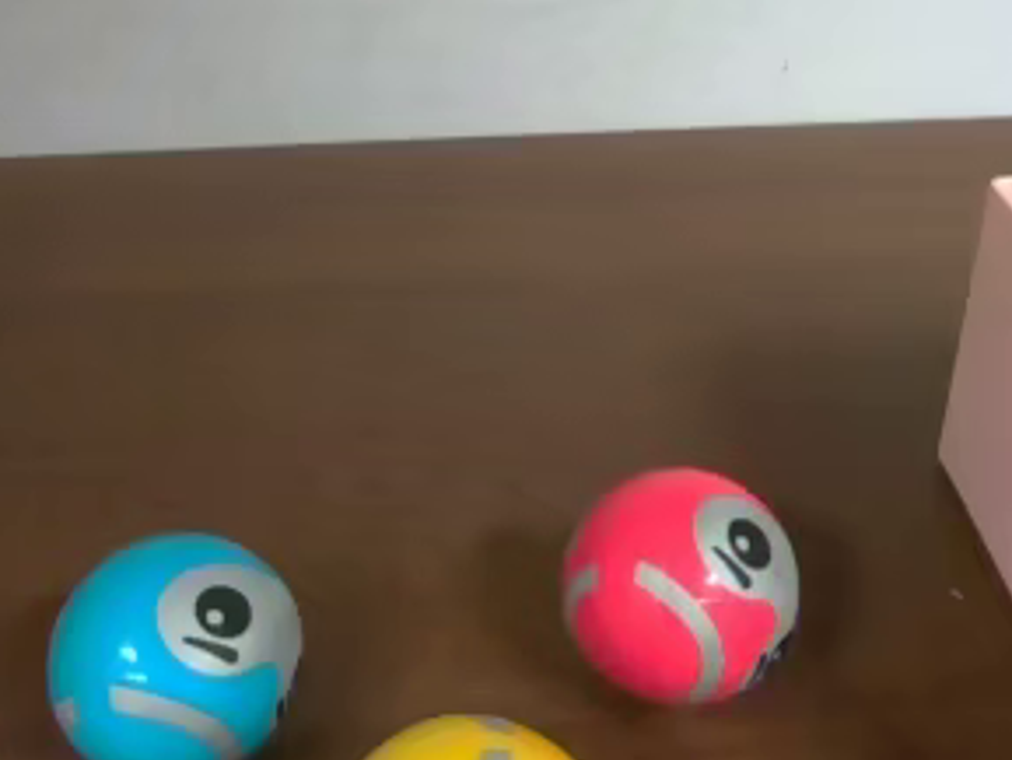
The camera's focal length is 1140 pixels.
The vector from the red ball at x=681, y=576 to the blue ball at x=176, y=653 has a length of 11.6 cm.
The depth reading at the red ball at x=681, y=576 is 26.8 cm.
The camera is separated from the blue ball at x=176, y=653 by 25.0 cm.
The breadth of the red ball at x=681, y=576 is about 5.6 cm.
